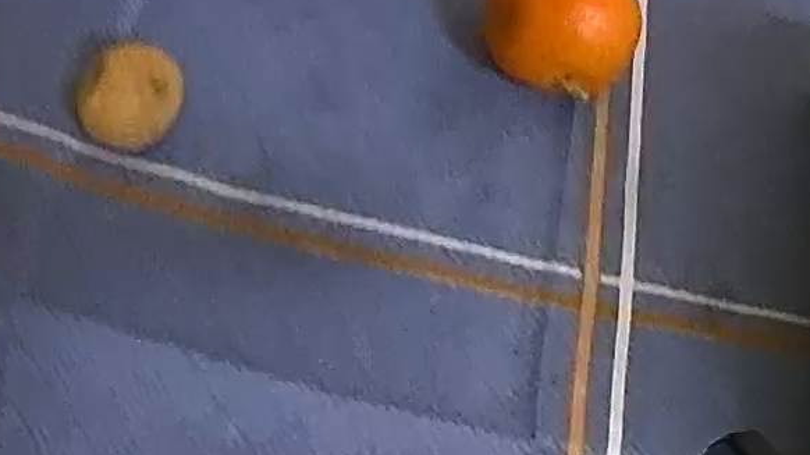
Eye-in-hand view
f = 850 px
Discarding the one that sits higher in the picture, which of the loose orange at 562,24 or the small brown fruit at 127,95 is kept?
the small brown fruit

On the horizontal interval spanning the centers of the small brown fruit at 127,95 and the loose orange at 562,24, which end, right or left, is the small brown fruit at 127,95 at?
left

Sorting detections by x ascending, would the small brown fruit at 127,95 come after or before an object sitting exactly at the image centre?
before

